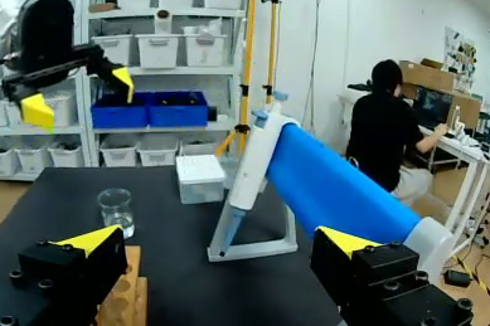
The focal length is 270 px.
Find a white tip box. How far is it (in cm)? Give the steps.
Position in the image: (199, 179)
Opposite edges: (178, 181), (226, 176)
Apparent size = sqrt((226 - 178)**2 + (181 - 176)**2) = 48 px
Physical size ~ 10.8 cm
Distance from the camera = focal length * physical size / apparent size = 270 * 10.8 / 48 = 60.8 cm
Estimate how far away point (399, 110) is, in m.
1.199
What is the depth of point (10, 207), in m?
1.576
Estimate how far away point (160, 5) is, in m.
1.683
